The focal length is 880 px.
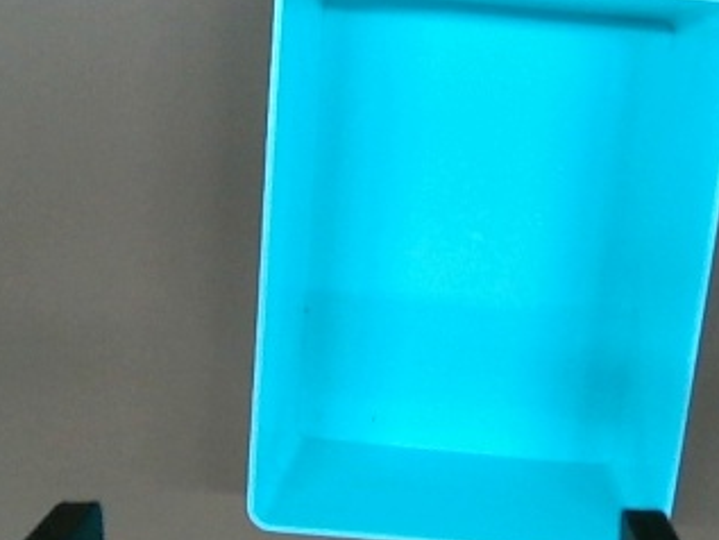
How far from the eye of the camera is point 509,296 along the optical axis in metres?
0.566

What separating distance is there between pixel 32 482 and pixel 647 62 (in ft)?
1.640

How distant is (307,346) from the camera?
0.587 metres

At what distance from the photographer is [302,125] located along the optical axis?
0.512 m

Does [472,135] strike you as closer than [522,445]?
Yes

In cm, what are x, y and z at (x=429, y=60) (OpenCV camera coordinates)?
(4.4, -13.0, 53.5)

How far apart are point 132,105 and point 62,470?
259mm

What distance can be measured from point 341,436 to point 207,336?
0.112m

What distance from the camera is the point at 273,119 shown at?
1.501ft

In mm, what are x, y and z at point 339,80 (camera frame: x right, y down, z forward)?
(-12, -118, 542)

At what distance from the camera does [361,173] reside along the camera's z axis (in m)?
0.556

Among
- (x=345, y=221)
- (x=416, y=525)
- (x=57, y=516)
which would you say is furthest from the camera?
(x=345, y=221)

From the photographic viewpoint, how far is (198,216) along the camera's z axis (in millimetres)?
576

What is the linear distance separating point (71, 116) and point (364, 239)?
0.663 feet

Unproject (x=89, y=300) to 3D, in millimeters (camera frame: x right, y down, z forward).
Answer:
(-178, 19, 599)

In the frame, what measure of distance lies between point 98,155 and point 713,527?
479mm

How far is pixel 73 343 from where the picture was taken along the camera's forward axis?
23.91 inches

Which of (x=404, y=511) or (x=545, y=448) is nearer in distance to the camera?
(x=404, y=511)

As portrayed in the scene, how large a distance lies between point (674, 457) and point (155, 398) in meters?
0.338

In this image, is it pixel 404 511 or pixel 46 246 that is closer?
pixel 404 511

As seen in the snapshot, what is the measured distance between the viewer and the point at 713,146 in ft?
1.460

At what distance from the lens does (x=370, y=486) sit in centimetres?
55.6

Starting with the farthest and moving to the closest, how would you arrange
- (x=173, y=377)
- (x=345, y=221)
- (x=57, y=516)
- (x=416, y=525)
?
1. (x=173, y=377)
2. (x=345, y=221)
3. (x=416, y=525)
4. (x=57, y=516)
